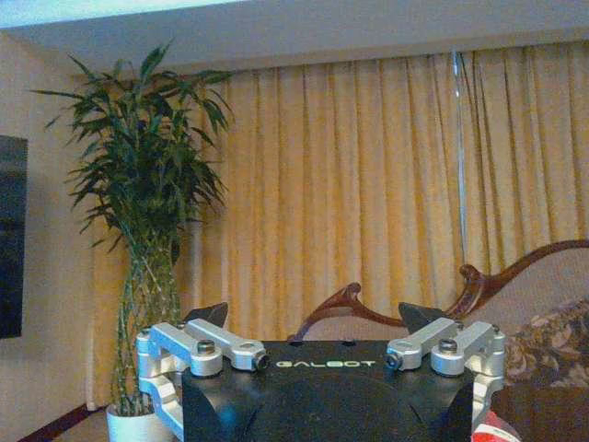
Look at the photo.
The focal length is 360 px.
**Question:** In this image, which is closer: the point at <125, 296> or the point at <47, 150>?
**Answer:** point at <125, 296>

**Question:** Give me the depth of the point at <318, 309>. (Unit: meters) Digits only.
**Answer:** 1.82

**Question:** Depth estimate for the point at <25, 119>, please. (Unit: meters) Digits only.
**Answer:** 2.05

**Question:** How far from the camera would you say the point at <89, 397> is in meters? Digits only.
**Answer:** 2.44

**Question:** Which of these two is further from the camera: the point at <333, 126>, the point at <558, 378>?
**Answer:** point at <333, 126>

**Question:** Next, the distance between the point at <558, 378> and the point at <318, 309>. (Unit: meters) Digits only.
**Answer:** 1.00

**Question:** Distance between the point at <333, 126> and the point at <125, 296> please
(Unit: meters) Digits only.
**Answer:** 1.63

